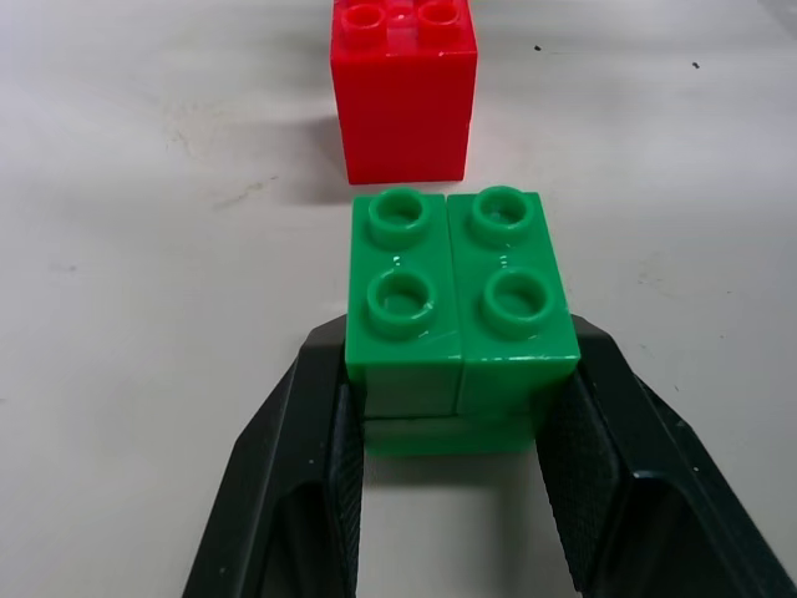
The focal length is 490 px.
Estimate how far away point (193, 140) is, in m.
0.15
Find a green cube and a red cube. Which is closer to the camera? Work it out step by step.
Green cube: at (402, 327), depth ≈ 7.0 cm
Red cube: at (402, 55), depth ≈ 10.9 cm
Depths: 7.0 < 10.9
Closer to the camera: green cube
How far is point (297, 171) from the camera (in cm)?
14.1
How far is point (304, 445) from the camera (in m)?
0.06
